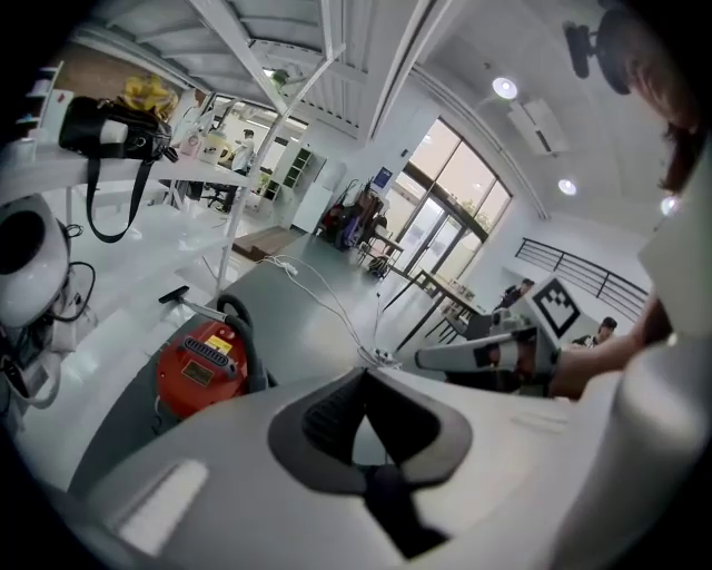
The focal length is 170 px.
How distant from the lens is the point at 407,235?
4508 mm

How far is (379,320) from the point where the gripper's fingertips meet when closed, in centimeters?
184.9

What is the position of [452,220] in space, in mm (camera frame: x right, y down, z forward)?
(2749, -1913, 4486)

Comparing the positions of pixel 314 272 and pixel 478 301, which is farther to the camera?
pixel 478 301

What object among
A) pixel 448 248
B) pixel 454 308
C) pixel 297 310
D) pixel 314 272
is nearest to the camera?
pixel 297 310

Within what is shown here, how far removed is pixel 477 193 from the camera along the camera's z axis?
13.663 ft

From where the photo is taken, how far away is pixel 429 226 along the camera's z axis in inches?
176.92

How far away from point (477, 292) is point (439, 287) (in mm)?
4501

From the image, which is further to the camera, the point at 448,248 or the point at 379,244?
the point at 448,248

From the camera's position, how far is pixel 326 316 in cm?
141.7

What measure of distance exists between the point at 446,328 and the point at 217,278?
3.005m

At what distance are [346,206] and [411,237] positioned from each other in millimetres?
2082

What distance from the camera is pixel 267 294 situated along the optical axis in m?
1.218

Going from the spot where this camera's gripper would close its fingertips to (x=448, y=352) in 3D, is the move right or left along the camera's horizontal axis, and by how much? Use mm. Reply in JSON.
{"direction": "right", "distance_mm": 78}

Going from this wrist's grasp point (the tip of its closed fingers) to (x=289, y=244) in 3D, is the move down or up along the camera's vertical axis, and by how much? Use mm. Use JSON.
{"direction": "up", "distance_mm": 707}

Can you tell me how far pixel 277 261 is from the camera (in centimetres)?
169.8

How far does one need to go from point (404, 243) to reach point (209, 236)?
4.458m

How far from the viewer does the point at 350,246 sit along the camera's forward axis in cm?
392.5

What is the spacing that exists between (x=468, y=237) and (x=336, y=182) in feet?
14.018

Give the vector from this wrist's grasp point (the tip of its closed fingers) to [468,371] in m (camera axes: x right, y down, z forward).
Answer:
(0.097, 0.030, 0.025)

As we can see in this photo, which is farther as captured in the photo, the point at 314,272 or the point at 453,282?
the point at 453,282

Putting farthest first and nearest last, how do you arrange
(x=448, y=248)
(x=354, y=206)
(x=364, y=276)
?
(x=448, y=248) → (x=354, y=206) → (x=364, y=276)

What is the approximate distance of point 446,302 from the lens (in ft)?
13.423

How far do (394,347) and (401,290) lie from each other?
210.3 centimetres

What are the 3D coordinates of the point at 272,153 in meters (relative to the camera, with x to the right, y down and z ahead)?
(-2.289, -3.412, 3.377)

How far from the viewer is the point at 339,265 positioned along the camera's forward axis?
2800mm

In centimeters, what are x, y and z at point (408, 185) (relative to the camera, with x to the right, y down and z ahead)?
(128.8, -265.2, 399.7)
